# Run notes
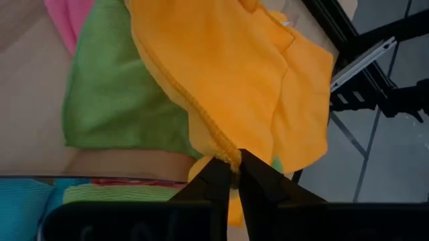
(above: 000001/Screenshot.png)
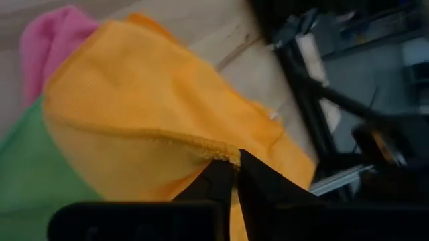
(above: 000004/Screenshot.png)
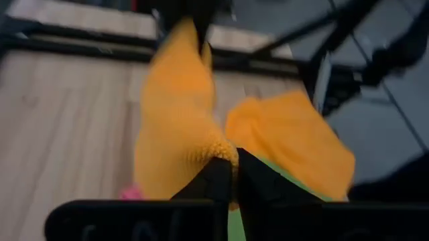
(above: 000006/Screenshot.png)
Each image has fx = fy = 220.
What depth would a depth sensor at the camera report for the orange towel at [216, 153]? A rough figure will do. 10 centimetres
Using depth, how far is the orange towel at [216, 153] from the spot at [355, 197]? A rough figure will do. 53 centimetres
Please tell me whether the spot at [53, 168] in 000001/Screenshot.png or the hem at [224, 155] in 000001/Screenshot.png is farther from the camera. the spot at [53, 168] in 000001/Screenshot.png
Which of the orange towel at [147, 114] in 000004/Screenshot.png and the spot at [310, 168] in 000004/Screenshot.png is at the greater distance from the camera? the spot at [310, 168] in 000004/Screenshot.png
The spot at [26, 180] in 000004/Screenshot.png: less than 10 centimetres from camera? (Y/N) N
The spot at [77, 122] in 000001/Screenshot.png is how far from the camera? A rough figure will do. 24 centimetres
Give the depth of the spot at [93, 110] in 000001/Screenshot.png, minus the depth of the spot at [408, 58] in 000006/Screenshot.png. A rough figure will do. -36 centimetres
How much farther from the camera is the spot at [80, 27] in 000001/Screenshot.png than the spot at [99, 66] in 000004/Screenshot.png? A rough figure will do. 4 centimetres
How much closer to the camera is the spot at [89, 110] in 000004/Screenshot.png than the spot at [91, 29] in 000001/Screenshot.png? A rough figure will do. 5 centimetres
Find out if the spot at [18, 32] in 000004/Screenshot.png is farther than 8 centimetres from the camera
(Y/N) Y
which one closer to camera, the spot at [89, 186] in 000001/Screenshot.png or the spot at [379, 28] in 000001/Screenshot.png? the spot at [89, 186] in 000001/Screenshot.png
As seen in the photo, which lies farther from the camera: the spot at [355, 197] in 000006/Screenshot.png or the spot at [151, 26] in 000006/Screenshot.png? the spot at [151, 26] in 000006/Screenshot.png
